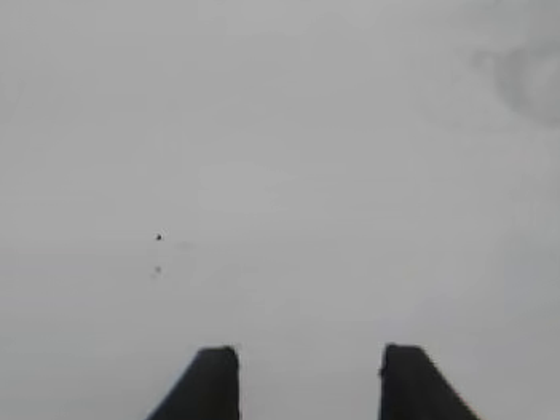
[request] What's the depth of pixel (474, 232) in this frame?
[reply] 416 mm
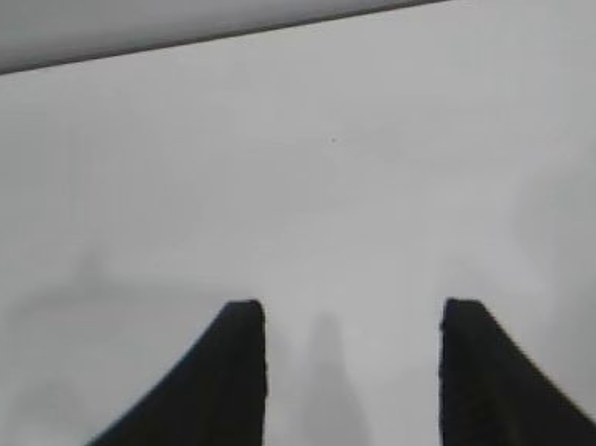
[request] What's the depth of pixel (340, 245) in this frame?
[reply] 264 mm
